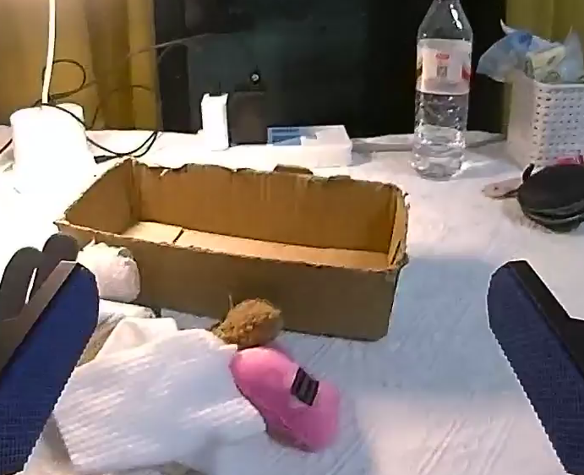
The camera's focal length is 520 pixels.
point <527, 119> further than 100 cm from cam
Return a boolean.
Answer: False
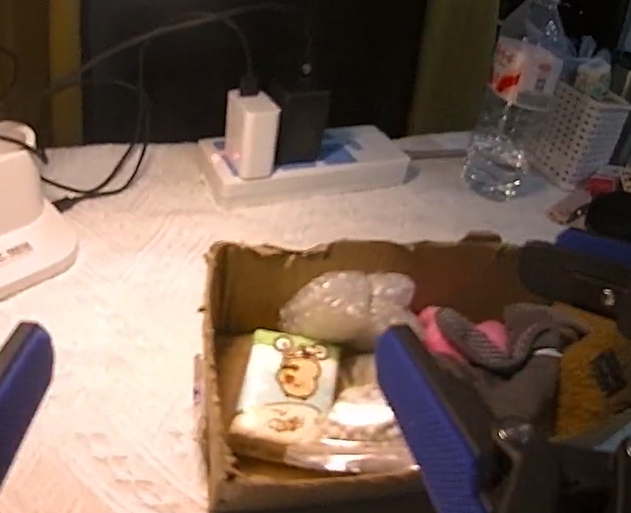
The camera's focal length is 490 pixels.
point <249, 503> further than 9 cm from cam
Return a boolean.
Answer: True
